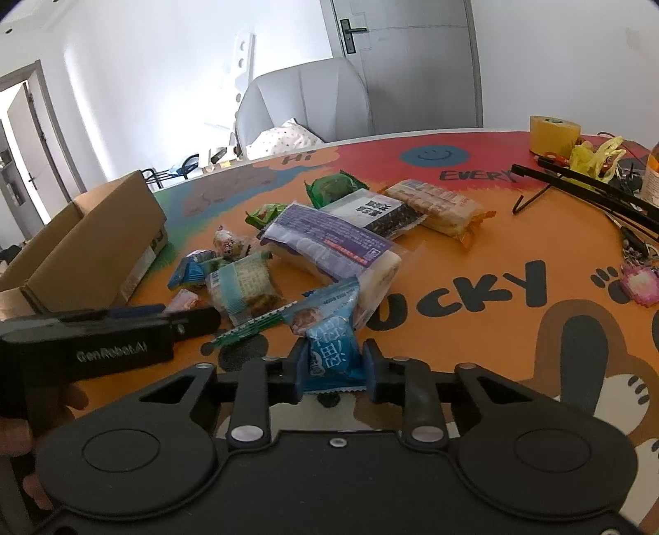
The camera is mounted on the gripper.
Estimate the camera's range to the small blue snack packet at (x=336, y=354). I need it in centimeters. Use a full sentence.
The range from the camera to the small blue snack packet at (x=336, y=354) is 12.9 centimeters.
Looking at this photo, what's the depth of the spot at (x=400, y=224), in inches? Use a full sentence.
The spot at (x=400, y=224) has a depth from the camera of 9.2 inches.
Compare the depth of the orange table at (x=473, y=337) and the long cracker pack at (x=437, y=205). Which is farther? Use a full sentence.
Of the orange table at (x=473, y=337) and the long cracker pack at (x=437, y=205), the one farther from the camera is the long cracker pack.
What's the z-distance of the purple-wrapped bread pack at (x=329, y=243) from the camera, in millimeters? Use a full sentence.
Relative to the camera, the purple-wrapped bread pack at (x=329, y=243) sits at a depth of 199 millimeters.
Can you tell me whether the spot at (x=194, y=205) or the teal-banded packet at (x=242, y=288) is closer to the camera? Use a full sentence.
In this photo, of the spot at (x=194, y=205) and the teal-banded packet at (x=242, y=288), the one closer to the camera is the teal-banded packet at (x=242, y=288).
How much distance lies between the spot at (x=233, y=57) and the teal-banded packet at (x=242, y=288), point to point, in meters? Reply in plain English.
Straight-line distance, the spot at (x=233, y=57) to the teal-banded packet at (x=242, y=288): 1.990 meters.
